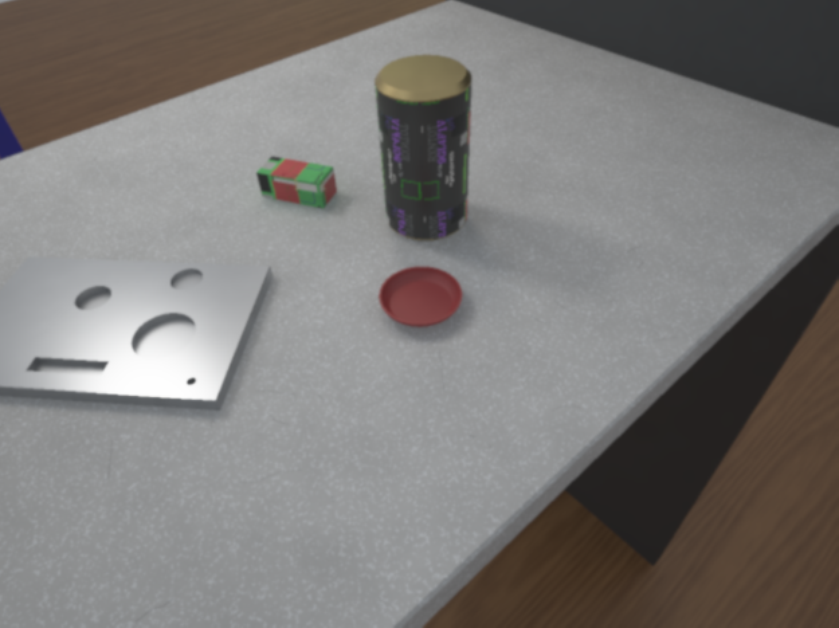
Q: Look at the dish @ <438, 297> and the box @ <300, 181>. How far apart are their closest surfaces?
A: 11 cm
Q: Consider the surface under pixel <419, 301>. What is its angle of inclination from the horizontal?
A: 0 degrees
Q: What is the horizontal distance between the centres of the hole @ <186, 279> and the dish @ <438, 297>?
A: 17 cm
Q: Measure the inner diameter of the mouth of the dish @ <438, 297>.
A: 5 cm
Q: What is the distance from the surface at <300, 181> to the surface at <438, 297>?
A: 16 cm
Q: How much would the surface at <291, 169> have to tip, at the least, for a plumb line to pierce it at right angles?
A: 0 degrees
